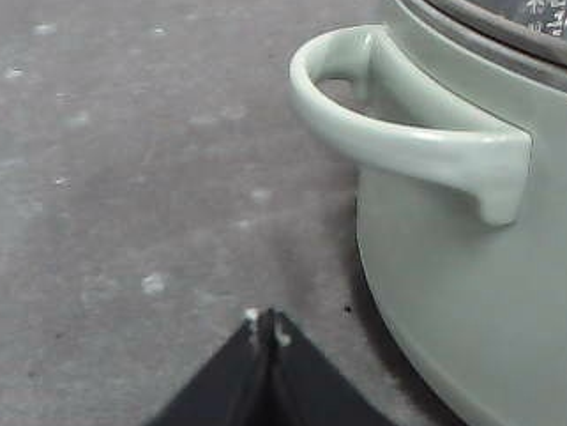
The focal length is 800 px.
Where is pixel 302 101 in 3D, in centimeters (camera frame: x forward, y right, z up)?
(19.6, 0.5, 2.7)

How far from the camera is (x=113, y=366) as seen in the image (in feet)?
0.95

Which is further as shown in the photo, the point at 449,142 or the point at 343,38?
the point at 343,38

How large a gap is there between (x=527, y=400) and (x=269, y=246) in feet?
0.50

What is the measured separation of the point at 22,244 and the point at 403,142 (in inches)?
8.81

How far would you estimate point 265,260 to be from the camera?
1.101 feet

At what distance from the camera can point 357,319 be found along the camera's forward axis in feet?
1.01

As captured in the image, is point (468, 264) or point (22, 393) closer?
point (468, 264)

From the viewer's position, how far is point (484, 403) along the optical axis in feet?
0.74

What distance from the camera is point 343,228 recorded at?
35.2 cm

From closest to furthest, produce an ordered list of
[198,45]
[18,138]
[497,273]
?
[497,273] → [18,138] → [198,45]

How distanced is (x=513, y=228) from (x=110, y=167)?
0.834ft

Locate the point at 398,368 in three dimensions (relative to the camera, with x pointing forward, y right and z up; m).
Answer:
(0.286, 0.040, -0.055)

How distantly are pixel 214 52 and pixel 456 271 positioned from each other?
32.7 cm

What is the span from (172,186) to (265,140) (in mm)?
60

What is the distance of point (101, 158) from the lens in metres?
0.41

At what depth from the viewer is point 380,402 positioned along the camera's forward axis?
0.27m

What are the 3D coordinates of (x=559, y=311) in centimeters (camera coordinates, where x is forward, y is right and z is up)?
(19.0, 6.4, -2.3)

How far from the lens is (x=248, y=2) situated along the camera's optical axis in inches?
22.48

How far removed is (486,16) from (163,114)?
0.28 m

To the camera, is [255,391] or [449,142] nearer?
[255,391]

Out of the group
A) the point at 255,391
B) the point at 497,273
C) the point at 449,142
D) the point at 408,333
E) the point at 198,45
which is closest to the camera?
the point at 255,391

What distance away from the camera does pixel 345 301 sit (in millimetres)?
314
